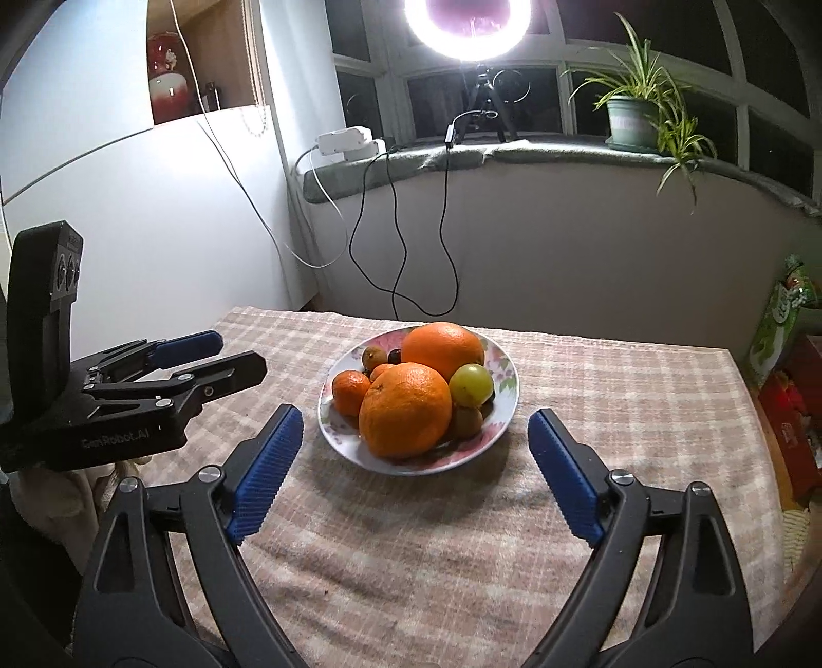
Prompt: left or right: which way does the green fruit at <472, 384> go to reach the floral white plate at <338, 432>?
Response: left

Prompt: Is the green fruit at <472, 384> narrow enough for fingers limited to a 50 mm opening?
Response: yes

